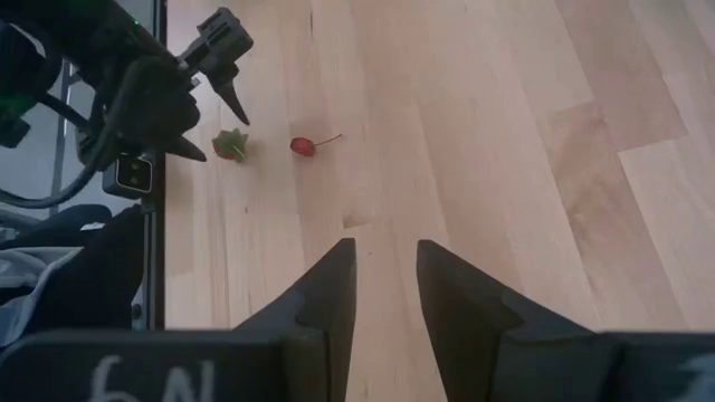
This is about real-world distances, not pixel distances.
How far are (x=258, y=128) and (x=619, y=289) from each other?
370 mm

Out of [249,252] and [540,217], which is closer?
[540,217]

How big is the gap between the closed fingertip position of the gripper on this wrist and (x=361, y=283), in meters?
0.23

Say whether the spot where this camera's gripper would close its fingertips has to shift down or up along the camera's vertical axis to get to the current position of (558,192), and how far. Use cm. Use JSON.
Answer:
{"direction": "up", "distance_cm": 2.5}

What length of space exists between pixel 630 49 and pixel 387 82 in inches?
8.10

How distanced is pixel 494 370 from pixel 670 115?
0.31 metres

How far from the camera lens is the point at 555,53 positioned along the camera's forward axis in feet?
1.02

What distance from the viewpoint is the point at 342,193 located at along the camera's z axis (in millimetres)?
358

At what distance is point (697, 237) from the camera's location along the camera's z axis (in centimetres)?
24.9

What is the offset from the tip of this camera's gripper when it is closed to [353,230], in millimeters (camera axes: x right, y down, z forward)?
(-11, 10, 236)

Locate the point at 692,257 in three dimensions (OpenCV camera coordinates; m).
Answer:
(0.233, 0.039, 0.248)

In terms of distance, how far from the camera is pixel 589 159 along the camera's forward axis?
11.19 inches

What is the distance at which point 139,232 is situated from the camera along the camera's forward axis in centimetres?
45.4

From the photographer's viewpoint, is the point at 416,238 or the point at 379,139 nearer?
the point at 416,238

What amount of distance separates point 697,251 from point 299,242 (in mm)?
314

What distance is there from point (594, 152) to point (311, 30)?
31.9 centimetres

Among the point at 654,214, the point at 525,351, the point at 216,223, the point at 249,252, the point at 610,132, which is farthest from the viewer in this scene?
the point at 216,223

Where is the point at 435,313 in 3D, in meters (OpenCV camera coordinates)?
(0.020, 0.028, 0.089)

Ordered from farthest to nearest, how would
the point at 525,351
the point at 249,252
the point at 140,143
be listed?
the point at 249,252, the point at 140,143, the point at 525,351

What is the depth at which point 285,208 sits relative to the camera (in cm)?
37.9

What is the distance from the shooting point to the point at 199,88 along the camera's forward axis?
1.535 feet

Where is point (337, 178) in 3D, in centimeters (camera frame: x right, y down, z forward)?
(-1.6, -2.3, 36.4)

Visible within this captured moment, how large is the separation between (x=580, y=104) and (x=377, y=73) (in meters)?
0.19

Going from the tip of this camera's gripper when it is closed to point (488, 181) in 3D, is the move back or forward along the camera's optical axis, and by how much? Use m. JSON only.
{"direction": "forward", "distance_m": 0.200}

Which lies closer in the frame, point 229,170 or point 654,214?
point 654,214

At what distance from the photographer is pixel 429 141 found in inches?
13.26

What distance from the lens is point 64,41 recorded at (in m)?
0.24
